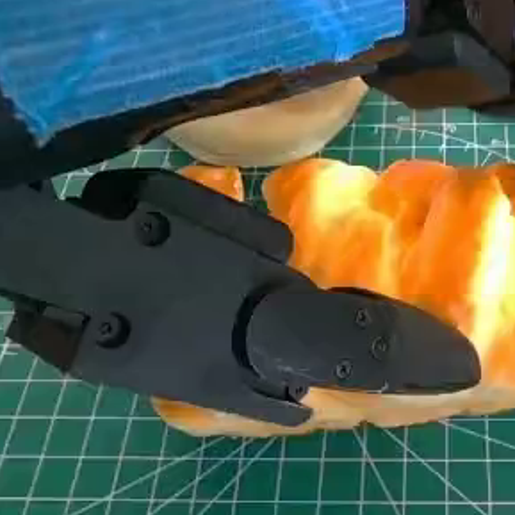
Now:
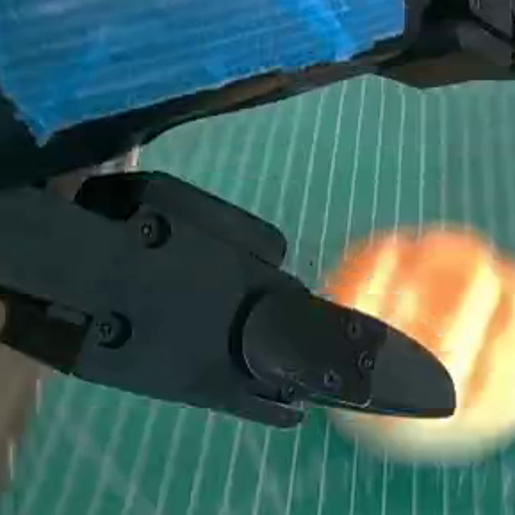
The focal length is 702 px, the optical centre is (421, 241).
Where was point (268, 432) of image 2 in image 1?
hidden
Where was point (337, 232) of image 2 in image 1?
out of view
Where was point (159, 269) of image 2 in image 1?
on the gripper
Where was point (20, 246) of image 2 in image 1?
on the gripper
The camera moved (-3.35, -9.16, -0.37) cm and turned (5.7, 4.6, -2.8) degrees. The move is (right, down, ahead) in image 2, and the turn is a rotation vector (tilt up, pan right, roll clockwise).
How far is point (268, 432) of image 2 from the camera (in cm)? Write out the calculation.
Same point in image 1: hidden, so can't triangulate
Estimated depth ≈ 23.1 cm
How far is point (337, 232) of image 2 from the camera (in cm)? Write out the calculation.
Same point in image 1: out of view, so can't triangulate
Estimated depth ≈ 28.9 cm
